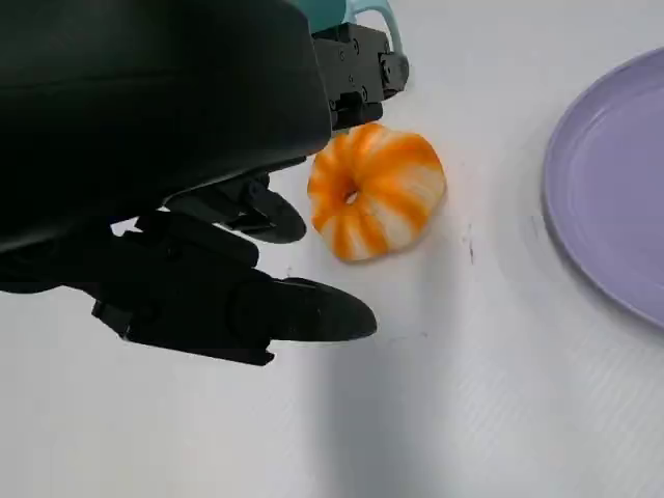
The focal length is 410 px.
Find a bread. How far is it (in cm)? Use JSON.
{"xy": [376, 189], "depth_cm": 28.3}
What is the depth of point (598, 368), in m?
0.238
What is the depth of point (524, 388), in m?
0.247
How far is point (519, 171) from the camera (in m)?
0.301
